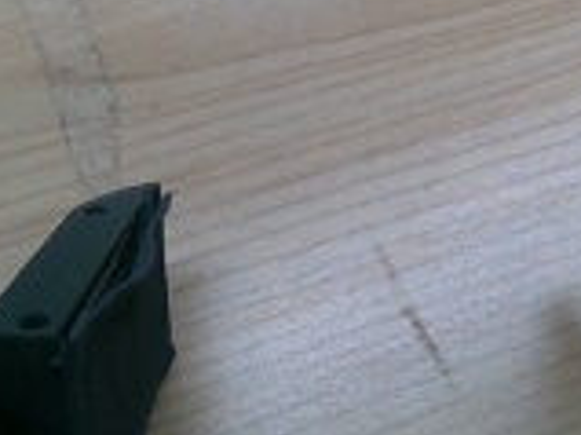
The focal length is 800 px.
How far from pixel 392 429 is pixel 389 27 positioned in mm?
67

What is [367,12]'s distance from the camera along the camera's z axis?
0.445 feet

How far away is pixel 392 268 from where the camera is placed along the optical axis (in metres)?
0.117

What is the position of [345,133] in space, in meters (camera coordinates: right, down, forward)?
(0.009, -0.013, 0.126)

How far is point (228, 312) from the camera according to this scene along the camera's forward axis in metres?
0.115

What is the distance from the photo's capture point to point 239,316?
11.4cm

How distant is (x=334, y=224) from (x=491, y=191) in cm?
2.5

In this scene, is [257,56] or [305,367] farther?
[257,56]

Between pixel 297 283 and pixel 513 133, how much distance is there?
4.2cm

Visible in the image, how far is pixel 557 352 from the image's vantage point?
111 mm

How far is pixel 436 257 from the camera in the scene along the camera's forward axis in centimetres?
11.7

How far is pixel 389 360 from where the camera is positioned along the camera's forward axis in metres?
0.111

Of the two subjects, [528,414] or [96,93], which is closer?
[528,414]

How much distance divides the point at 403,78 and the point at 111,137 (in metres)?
0.048

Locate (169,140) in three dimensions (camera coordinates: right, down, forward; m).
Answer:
(-0.019, -0.012, 0.126)

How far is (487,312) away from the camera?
4.46 inches

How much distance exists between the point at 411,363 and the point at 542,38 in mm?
61

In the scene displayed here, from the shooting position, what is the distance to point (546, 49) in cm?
13.2

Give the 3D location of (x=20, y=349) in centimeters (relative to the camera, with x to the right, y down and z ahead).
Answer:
(-2.2, 1.1, 6.7)

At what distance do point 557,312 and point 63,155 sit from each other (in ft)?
0.257
